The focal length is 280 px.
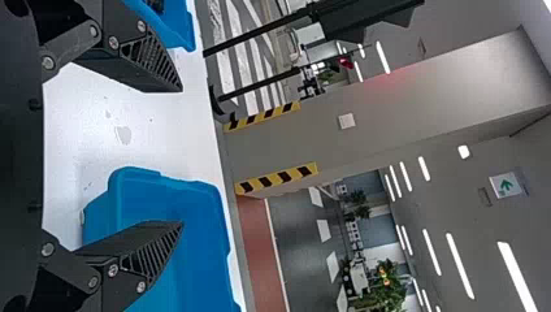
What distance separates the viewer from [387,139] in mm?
2359

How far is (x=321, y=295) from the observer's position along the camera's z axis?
16.702 feet

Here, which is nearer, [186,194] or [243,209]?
[186,194]

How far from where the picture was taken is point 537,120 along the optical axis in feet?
7.834

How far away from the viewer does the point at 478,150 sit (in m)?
3.524

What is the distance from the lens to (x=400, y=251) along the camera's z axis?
1123.3 cm

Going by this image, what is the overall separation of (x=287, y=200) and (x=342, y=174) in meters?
1.878

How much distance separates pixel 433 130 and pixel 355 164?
69.0 cm

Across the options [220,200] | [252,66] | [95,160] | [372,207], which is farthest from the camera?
[372,207]

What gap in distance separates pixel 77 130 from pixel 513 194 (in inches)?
141.48

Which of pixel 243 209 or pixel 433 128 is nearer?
pixel 433 128

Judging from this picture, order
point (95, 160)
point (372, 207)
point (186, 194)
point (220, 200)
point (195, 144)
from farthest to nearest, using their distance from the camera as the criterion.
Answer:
point (372, 207) → point (195, 144) → point (220, 200) → point (186, 194) → point (95, 160)

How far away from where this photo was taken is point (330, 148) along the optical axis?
248.3 centimetres

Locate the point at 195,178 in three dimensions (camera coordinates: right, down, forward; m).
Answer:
(-0.178, 0.051, 0.595)

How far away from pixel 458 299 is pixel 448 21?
20.472 ft

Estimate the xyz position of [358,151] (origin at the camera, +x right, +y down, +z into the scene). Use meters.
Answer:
(0.667, -0.028, 2.411)

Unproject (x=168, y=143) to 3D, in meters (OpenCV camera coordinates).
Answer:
(-0.213, -0.021, 0.537)

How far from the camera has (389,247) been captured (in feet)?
37.341

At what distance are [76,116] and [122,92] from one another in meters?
0.109

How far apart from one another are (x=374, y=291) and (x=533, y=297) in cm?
551.3

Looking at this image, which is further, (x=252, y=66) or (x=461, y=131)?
(x=252, y=66)

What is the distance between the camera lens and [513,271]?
3472 millimetres

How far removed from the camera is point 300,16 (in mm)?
2011
